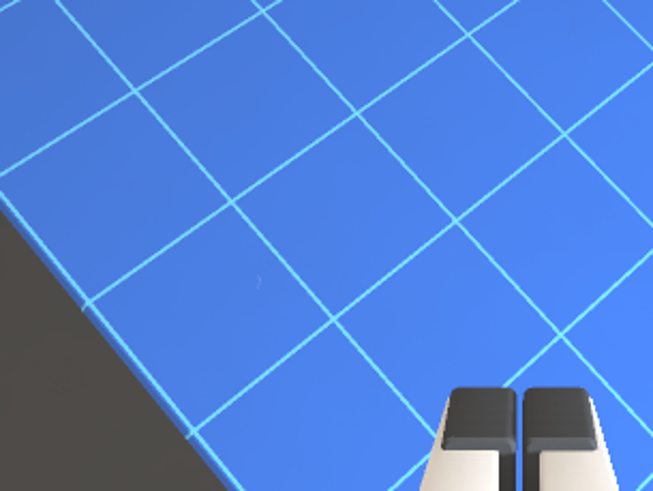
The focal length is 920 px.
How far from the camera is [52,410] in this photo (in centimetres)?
101.4

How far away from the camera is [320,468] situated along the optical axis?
0.31 meters

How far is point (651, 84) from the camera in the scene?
1.154 ft

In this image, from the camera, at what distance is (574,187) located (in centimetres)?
33.9

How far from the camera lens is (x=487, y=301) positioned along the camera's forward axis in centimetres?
32.6

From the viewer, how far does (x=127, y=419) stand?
39.64 inches

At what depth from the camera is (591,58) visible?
357 mm

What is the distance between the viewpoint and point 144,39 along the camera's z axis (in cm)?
36.6
